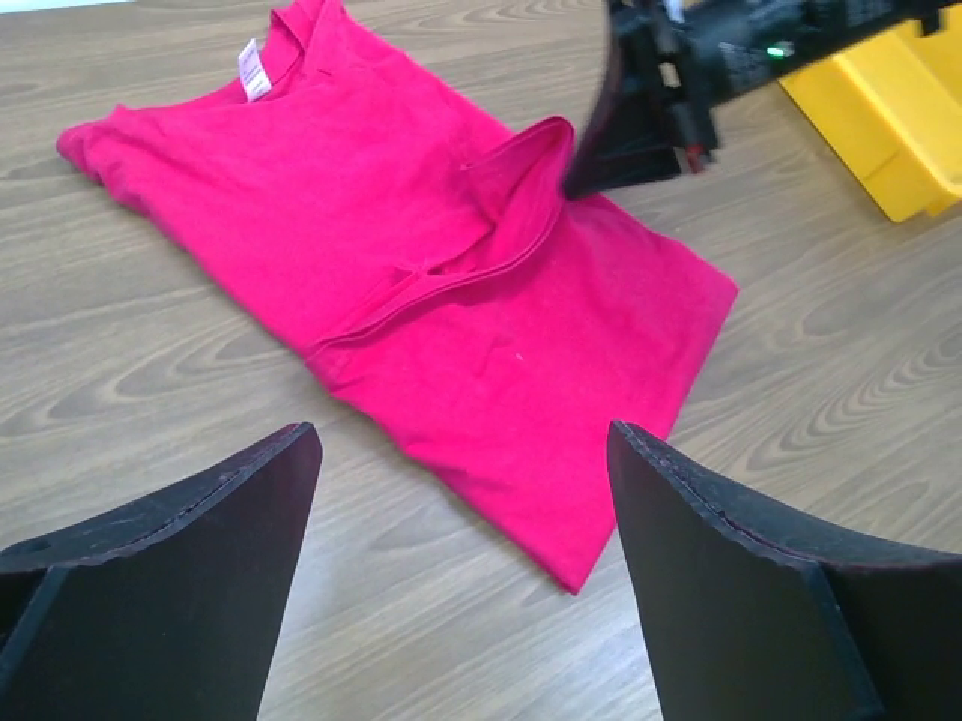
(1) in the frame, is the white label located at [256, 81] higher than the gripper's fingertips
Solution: yes
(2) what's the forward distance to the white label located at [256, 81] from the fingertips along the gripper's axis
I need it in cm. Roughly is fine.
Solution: 35
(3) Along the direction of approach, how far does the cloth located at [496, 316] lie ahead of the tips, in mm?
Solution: 198
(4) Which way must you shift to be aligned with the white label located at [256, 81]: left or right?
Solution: left
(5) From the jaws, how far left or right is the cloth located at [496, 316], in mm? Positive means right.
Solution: +14
